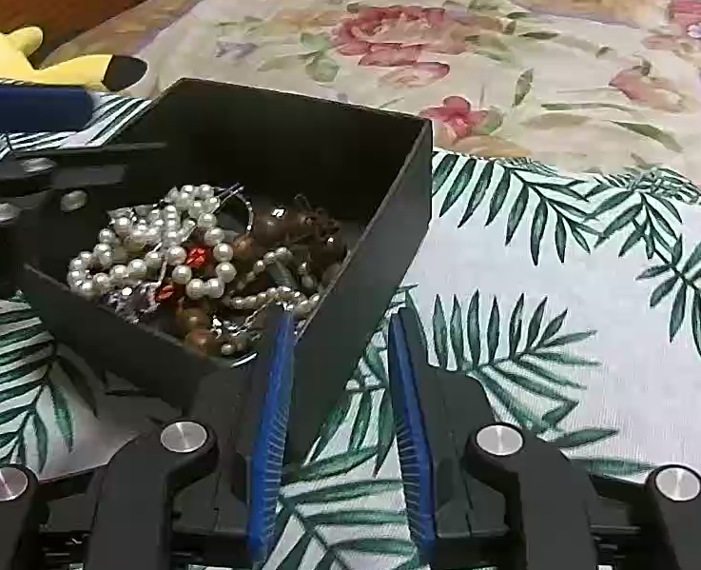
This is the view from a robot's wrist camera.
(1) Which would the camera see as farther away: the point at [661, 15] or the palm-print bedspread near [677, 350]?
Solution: point at [661, 15]
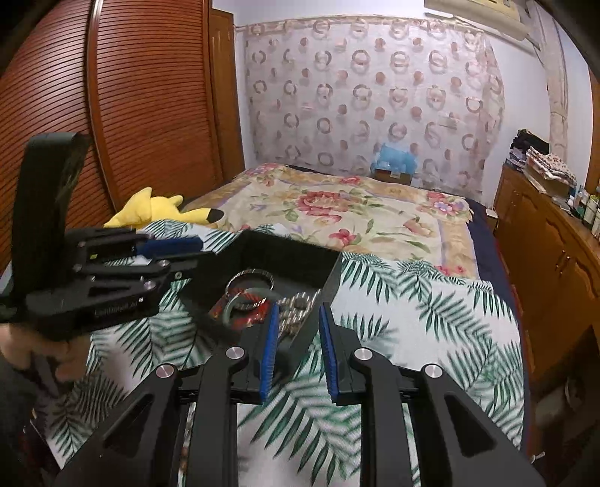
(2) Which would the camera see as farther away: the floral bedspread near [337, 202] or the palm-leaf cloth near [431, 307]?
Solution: floral bedspread
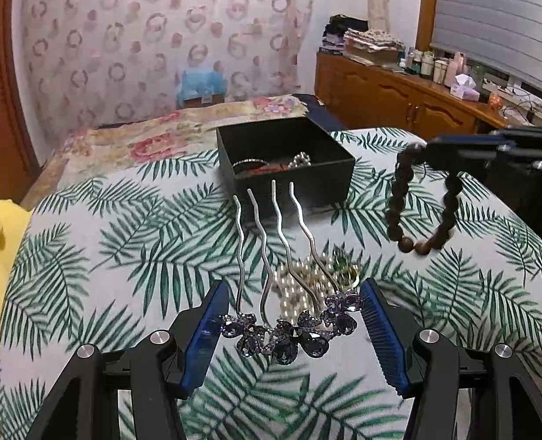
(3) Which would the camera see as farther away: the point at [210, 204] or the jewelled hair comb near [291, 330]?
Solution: point at [210, 204]
